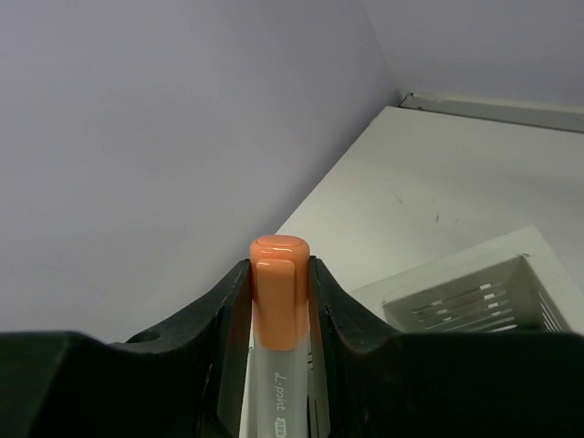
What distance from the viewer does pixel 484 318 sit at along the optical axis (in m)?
0.21

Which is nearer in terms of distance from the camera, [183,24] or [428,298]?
[428,298]

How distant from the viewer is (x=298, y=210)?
1.595ft

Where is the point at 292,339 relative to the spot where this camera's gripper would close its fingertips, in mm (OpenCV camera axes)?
(5, 29, -3)

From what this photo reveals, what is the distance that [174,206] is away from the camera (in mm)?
425

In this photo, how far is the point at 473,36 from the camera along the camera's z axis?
1.299 feet

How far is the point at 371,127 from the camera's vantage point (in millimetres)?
512

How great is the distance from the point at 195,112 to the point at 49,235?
19.8cm

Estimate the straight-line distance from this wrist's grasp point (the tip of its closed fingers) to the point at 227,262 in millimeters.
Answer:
357

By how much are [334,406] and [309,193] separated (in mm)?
474

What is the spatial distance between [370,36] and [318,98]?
11.4 centimetres

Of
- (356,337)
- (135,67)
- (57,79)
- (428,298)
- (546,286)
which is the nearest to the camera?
(356,337)

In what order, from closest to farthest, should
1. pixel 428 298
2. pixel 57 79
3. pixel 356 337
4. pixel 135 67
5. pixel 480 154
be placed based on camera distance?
pixel 356 337, pixel 428 298, pixel 57 79, pixel 135 67, pixel 480 154

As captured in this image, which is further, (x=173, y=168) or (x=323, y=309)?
(x=173, y=168)

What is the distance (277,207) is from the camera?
0.51 meters

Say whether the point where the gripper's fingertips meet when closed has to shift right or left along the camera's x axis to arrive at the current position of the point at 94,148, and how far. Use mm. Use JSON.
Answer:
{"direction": "left", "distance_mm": 194}

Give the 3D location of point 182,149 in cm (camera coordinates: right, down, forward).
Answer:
(-12.6, -8.2, 40.6)

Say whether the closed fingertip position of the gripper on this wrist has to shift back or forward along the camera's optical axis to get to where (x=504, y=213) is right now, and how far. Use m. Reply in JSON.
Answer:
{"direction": "forward", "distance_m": 0.180}

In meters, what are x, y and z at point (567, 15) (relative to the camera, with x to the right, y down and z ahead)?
(0.243, -0.183, 0.318)

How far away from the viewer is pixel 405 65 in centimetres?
50.0

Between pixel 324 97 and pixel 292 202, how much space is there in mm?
150

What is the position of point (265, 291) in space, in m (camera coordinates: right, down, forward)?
(-0.011, 0.026, 0.136)

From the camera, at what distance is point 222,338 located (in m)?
0.08

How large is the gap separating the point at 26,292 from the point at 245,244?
0.25 m

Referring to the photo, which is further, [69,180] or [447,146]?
[447,146]

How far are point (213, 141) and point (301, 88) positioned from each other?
0.14 meters

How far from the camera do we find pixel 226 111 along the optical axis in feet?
1.37
